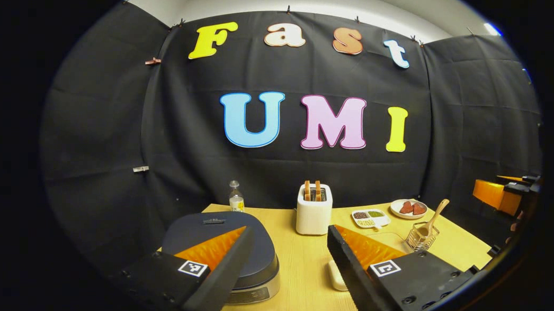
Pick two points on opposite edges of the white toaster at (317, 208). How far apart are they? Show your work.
Actual size ≈ 11.8 cm
Edges: (296, 208), (331, 209)
Size in the image = √((331 − 296)² + (209 − 208)²) = 35 px
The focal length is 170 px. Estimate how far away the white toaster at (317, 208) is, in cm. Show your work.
Distance from the camera = focal length × actual size / size in the image = 170 × 11.8 / 35 = 57.3 cm
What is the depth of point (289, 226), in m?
0.632
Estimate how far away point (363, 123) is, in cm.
82.6
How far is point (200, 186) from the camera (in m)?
0.837
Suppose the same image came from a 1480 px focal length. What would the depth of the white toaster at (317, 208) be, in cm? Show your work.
Distance from the camera = focal length × actual size / size in the image = 1480 × 11.8 / 35 = 499.0 cm
